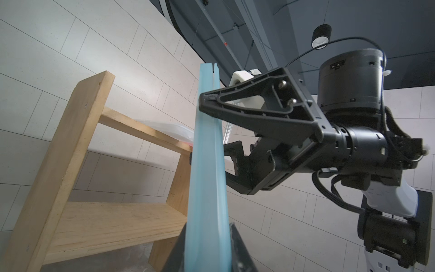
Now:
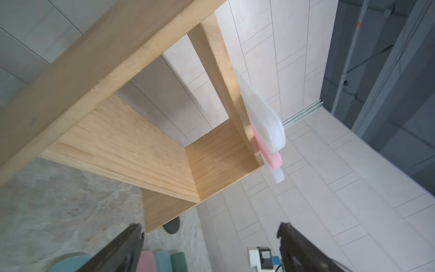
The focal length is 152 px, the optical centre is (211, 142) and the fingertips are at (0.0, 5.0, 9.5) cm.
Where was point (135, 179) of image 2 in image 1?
[128, 239]
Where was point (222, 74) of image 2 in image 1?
[137, 128]
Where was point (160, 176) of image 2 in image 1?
[150, 228]
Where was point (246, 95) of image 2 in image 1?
[158, 127]
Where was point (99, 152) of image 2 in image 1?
[88, 238]
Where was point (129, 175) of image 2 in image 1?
[121, 239]
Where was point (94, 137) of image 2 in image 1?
[79, 232]
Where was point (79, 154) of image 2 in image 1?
[73, 245]
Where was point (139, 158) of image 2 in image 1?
[125, 226]
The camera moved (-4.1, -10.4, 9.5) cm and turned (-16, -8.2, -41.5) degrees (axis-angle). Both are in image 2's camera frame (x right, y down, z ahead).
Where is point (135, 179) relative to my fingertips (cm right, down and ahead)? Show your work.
Same point in image 1: (128, 239)
Lens distortion: small
Corrected for the turn = (128, 239) rotated by (16, 8.2, 41.5) degrees = (135, 127)
Shift in y = 127 - 179 = -52 px
Pixels from centre = 127 - 142 = -15 px
Depth = (focal length * move down - pixels from centre * move ahead) / shift = (152 * (-10.4) - (-15) * 9.5) / (-52) = (-1580.8 - (-142.5)) / (-52) = -1438.3 / (-52) = 27.7 cm
Right of the camera: about -13.8 cm
Down from the camera: about 6.1 cm
Offset = (right, down, depth) - fingertips = (-13.8, 6.1, 27.7) - (0.0, 5.0, 9.5) = (-13.8, 1.1, 18.2) cm
Between the fingers? no
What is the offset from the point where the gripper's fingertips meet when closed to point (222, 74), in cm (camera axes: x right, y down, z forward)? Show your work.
Same point in image 1: (137, 128)
Lens distortion: small, but non-square pixels can throw off triangulation
Estimated depth: about 17.4 cm
Right of the camera: about 1.2 cm
Down from the camera: about -7.3 cm
Offset = (right, down, depth) - fingertips = (1.2, -7.3, 17.4) - (0.0, 5.0, 9.5) = (1.2, -12.3, 7.9) cm
Between the fingers? no
